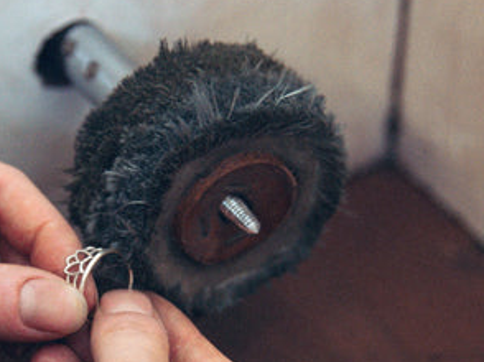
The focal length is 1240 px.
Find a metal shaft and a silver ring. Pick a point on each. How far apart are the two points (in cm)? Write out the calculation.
Metal shaft: pixel (102, 81), depth ≈ 40.7 cm
Silver ring: pixel (88, 264), depth ≈ 37.1 cm
Difference across the image ≈ 5.9 cm
Depth difference = 40.7 − 37.1 = 3.6 cm
Straight-line distance = √(difference across the image² + depth difference²) = √(5.9² + 3.6²) = 6.9 cm
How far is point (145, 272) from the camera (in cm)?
37.0
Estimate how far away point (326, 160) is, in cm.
38.3
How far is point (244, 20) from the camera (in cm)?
45.7
